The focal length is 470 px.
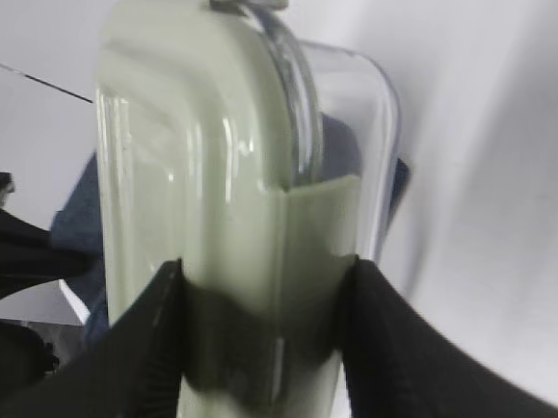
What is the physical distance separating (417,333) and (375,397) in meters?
0.014

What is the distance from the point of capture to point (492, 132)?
342mm

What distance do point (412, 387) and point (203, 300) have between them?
0.166 ft

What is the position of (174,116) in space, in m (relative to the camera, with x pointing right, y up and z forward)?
(-0.023, 0.021, 0.104)

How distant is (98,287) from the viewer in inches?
14.69

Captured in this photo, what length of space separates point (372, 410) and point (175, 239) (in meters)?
0.061

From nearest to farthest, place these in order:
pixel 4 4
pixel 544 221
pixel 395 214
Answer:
pixel 544 221, pixel 395 214, pixel 4 4

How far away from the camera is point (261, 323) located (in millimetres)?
100

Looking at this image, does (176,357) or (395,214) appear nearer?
(176,357)

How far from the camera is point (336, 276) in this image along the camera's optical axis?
10.4 centimetres

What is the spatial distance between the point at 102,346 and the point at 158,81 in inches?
2.42

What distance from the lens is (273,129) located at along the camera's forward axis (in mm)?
89

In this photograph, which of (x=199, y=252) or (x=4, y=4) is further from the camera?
(x=4, y=4)

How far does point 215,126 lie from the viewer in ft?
0.315

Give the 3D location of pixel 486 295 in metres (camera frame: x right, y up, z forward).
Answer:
(0.136, -0.056, 0.318)

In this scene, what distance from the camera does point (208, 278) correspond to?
0.102 metres

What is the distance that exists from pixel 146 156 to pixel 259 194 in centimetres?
5.1

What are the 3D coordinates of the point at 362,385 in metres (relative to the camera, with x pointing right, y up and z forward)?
(0.016, -0.035, 0.096)

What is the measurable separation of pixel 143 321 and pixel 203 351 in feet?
0.088

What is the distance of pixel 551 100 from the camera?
0.319 meters

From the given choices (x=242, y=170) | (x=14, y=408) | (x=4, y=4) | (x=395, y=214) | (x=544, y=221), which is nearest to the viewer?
(x=14, y=408)

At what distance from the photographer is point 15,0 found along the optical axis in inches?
26.49

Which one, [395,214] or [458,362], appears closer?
[458,362]
